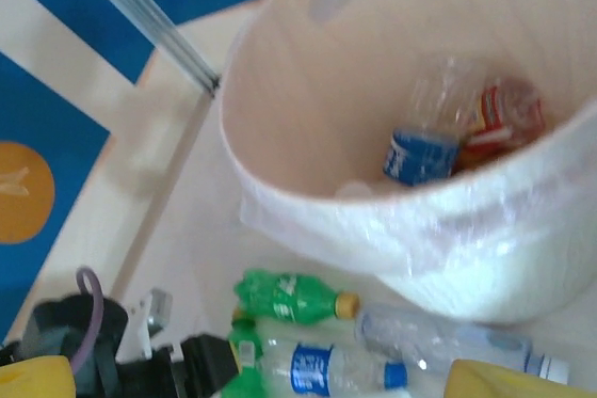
Which way should the white bin near x=494, y=244 slide to get farther from the centre of the photo, left or right? Format: JSON
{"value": "right"}

If someone wants to set a spoon beside the blue label near x=309, y=360 on the same side as the gripper, which side, right or left, in the camera's view should they use? Format: JSON
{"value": "left"}

